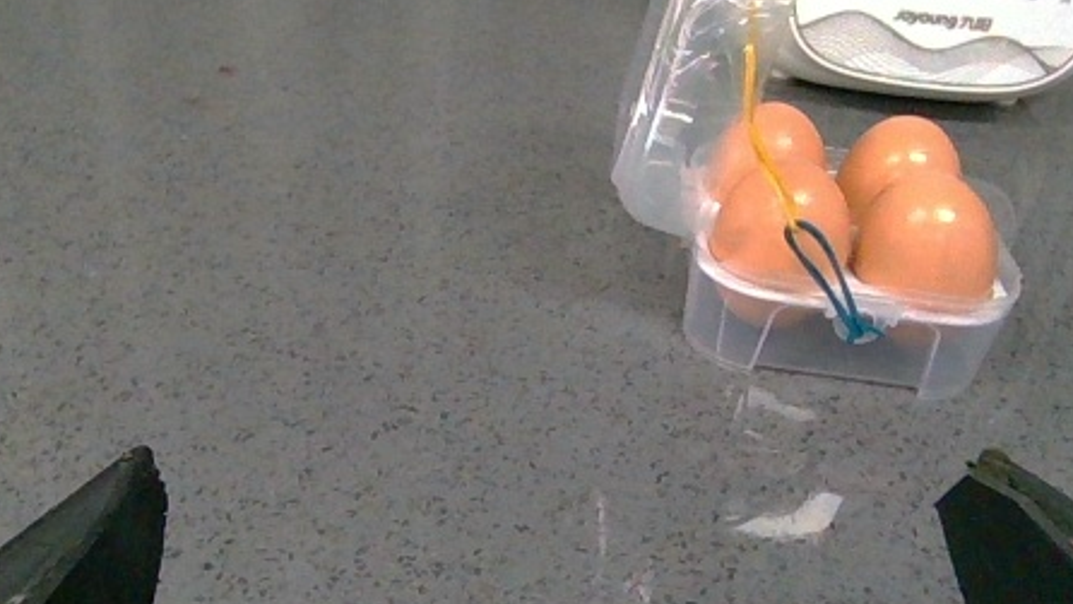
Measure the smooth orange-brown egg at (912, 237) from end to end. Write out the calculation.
Real span ≈ 3.9 cm
Endpoints: (860, 237), (997, 237)
Span in pixels = 997 - 860 = 137 px
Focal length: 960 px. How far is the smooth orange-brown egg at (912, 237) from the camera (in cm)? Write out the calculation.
Distance from the camera = focal length × real span / span in pixels = 960 × 3.9 / 137 = 27.3 cm
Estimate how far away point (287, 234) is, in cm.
37.2
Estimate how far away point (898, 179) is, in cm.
31.0
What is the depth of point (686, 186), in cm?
32.6
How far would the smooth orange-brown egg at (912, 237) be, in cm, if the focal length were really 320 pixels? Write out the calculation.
Distance from the camera = focal length × real span / span in pixels = 320 × 3.9 / 137 = 9.1 cm
